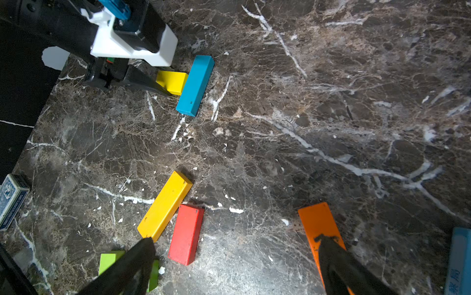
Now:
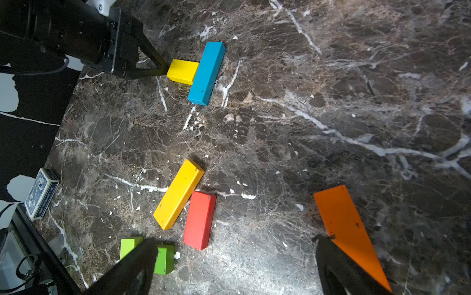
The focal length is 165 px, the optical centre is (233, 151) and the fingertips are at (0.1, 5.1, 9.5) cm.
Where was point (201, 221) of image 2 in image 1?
[189, 235]
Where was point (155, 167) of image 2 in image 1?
[140, 177]
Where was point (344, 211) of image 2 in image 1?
[325, 226]
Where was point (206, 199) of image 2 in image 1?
[194, 212]
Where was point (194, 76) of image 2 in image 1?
[183, 87]
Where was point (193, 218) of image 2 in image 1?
[179, 231]
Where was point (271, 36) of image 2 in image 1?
[261, 56]
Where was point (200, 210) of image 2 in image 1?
[188, 224]
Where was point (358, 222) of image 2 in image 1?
[338, 237]
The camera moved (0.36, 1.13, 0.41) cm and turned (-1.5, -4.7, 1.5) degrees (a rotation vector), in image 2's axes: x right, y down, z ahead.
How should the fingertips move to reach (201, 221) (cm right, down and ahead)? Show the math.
Same point in image 1: (189, 235)
Lens distortion: small
Corrected for the turn = (189, 235) rotated by (1.5, 4.7, -1.5) degrees = (206, 229)
Shift in y = 229 - 221 = 8 px, too small to triangulate
Depth ~ 20.2 cm
Right of the camera ~ -3.8 cm
Down from the camera ~ 8.0 cm
Offset = (right, down, depth) - fingertips = (-3.8, 8.0, 20.2) - (0.1, 5.1, 9.5) = (-3.9, 2.9, 10.7) cm
Would closing now pinch that exact spot? no
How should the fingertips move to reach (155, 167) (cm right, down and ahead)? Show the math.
Same point in image 1: (140, 177)
Lens distortion: small
Corrected for the turn = (140, 177) rotated by (1.5, 4.7, -1.5) degrees = (158, 174)
Shift in y = 174 - 167 = 7 px, too small to triangulate
Depth ~ 27.0 cm
Right of the camera ~ -12.8 cm
Down from the camera ~ 2.3 cm
Offset = (right, down, depth) - fingertips = (-12.8, 2.3, 27.0) - (0.1, 5.1, 9.5) = (-12.9, -2.8, 17.5) cm
Would closing now pinch that exact spot? no
